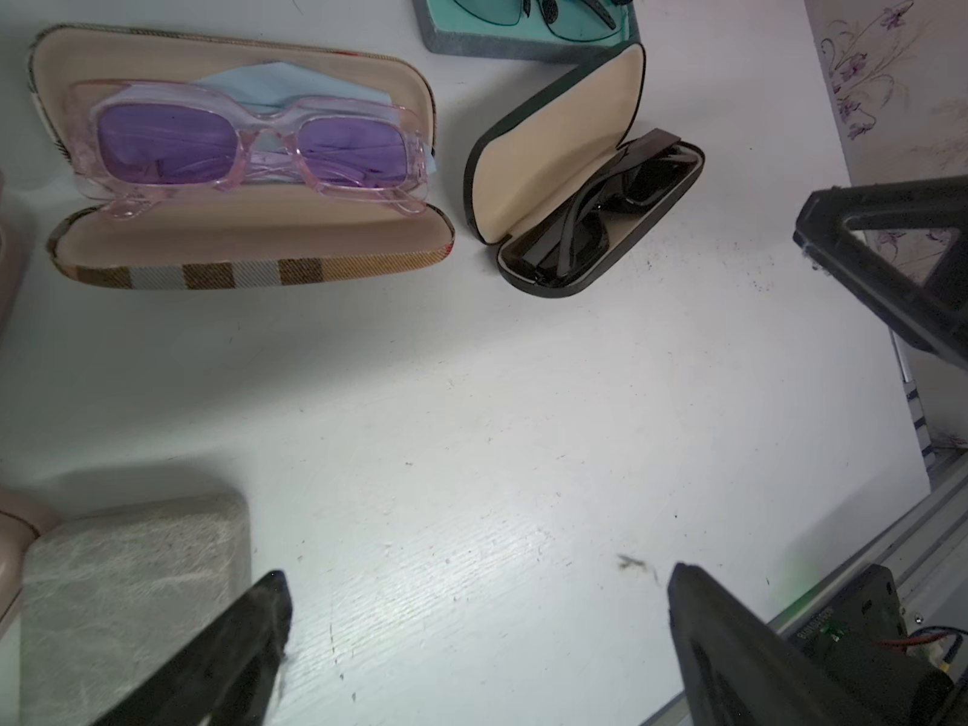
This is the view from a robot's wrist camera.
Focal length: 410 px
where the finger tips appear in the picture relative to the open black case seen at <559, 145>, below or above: below
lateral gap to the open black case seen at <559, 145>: 45 mm to the right
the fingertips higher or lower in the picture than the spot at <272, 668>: higher
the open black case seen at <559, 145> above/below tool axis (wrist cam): 84 mm up
